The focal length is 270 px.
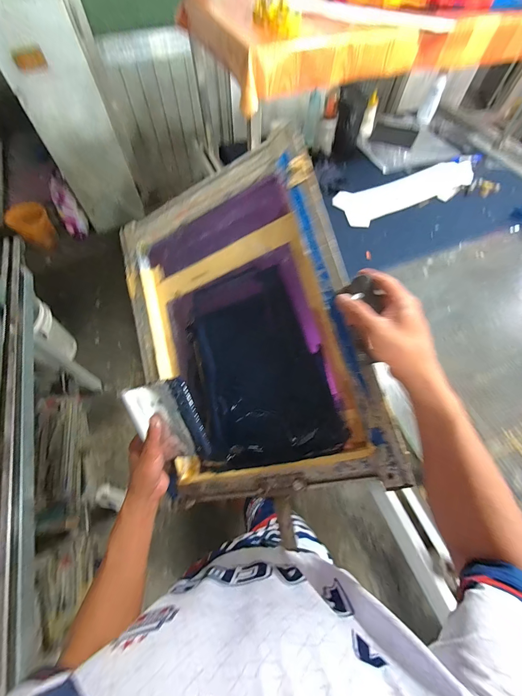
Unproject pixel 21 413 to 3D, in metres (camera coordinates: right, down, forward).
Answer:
(-0.519, 0.142, 0.584)

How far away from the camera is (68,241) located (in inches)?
68.33

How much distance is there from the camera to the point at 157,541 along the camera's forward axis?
108.9 cm

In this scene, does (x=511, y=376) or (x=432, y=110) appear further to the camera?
(x=432, y=110)

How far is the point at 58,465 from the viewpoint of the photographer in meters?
0.929

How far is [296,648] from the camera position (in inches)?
7.96

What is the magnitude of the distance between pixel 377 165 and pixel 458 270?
0.562 m

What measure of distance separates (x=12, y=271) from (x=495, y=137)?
1.875 meters

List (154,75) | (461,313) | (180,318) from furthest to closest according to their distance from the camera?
(154,75) → (461,313) → (180,318)

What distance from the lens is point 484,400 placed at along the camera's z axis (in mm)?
618

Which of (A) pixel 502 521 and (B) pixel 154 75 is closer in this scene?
(A) pixel 502 521

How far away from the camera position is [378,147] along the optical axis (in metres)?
1.105

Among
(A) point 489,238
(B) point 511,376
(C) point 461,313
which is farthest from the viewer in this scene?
(A) point 489,238

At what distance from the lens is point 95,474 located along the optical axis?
3.399 ft

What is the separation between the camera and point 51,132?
132.6cm

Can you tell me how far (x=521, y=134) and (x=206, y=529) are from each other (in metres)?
2.753

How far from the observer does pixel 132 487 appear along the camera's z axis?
15.73 inches

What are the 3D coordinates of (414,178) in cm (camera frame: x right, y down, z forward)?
(56.9, -63.1, 100.2)

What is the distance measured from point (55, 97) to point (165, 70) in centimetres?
53.2

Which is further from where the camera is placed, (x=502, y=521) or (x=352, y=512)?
(x=352, y=512)

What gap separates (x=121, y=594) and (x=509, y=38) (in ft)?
5.004

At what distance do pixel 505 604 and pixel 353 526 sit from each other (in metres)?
1.059

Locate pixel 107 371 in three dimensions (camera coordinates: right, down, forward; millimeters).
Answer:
(-831, 129, 1458)
